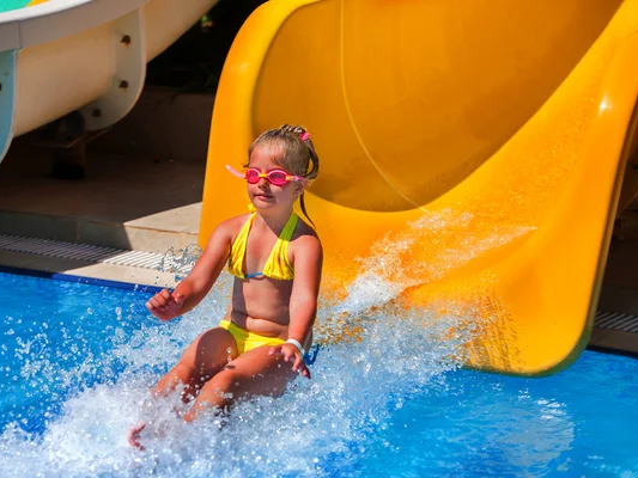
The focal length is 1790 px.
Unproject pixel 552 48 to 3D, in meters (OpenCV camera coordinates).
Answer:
(0.87, -0.71, 6.71)

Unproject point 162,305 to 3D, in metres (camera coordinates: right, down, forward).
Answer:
(-0.38, 0.16, 4.35)

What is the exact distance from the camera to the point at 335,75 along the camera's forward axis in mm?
6630

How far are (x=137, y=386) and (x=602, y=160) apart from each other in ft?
4.82

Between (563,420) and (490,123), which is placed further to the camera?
(490,123)

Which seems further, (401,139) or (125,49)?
(125,49)

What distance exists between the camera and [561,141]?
6555 mm

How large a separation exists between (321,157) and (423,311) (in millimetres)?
1086

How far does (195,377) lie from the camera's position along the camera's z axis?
15.1ft

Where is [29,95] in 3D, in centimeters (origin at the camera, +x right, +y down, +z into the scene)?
(-125, -62, 775)

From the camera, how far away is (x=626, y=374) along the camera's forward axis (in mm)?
5766

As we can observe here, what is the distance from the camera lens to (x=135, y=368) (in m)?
5.68

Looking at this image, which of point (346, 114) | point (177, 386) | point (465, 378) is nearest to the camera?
point (177, 386)

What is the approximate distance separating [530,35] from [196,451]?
288 centimetres

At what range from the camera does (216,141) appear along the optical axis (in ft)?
19.8

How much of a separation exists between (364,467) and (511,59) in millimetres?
2538

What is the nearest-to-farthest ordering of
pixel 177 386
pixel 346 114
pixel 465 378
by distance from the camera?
pixel 177 386
pixel 465 378
pixel 346 114

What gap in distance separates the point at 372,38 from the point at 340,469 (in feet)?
8.07

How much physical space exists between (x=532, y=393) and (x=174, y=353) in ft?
3.78

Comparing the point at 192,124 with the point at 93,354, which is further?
the point at 192,124

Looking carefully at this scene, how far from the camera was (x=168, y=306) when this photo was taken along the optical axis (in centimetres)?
439

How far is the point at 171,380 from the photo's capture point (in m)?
4.56

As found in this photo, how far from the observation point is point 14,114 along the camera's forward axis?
7.54m
